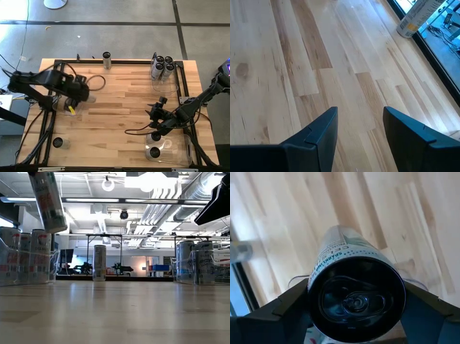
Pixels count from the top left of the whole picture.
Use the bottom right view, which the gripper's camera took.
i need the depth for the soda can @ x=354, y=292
8.1 cm

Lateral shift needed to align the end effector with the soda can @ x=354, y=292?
left: 0.3 cm

